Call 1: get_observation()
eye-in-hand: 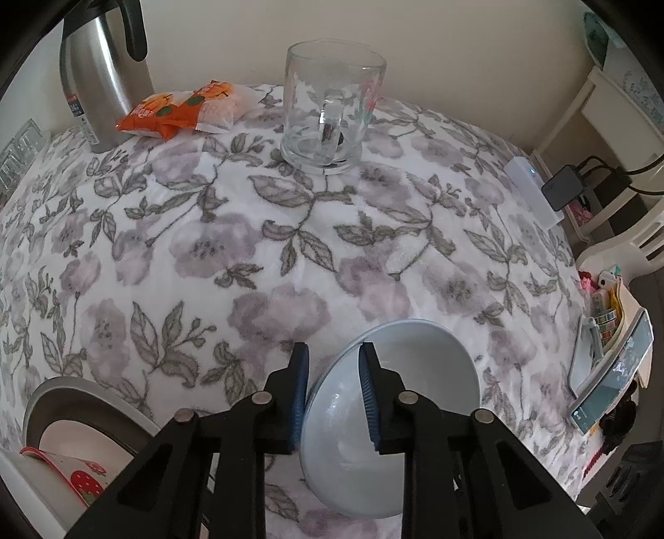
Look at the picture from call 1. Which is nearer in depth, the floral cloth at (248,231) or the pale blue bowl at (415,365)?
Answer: the pale blue bowl
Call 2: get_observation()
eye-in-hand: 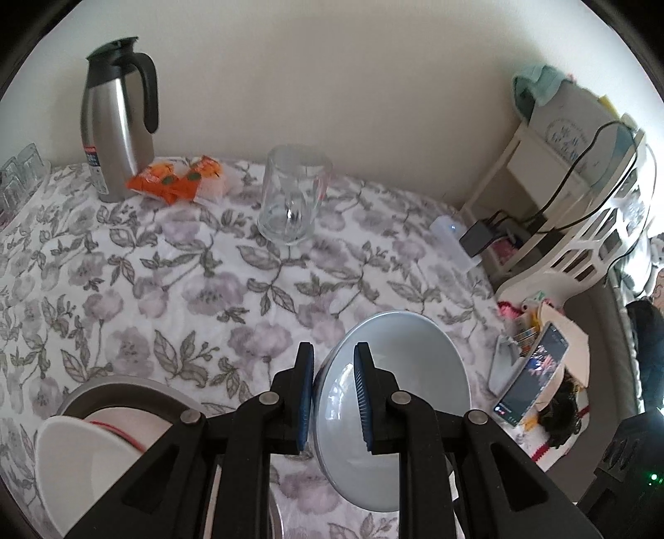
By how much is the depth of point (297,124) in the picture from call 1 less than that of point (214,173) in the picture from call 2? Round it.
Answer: 15 cm
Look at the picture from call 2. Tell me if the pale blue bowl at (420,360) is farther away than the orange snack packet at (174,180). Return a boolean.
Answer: false
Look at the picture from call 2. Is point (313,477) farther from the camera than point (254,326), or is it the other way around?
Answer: point (254,326)
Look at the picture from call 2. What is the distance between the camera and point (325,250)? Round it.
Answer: roughly 36 cm
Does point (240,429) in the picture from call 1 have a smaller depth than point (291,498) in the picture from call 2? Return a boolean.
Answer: true
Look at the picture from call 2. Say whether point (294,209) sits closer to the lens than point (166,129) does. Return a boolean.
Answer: true
